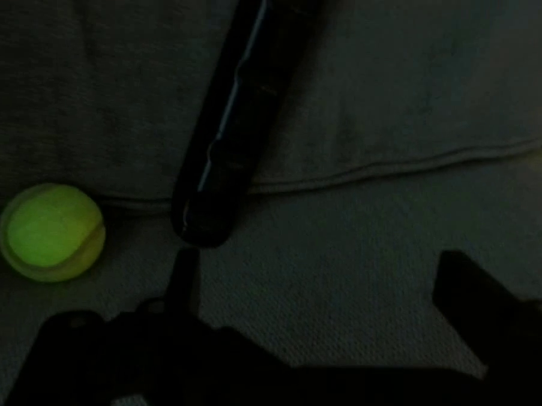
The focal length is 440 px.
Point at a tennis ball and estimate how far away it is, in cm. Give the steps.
Pixel: (50, 222)
Edge pixels: (51, 183), (51, 281)
Apparent span = 281 - 183 = 98 px
Real span ≈ 6.0 cm
Distance from the camera = focal length · real span / apparent span = 440 · 6.0 / 98 = 26.9 cm
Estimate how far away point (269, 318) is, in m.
0.251
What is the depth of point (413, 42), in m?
0.292
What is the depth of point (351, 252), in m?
0.289
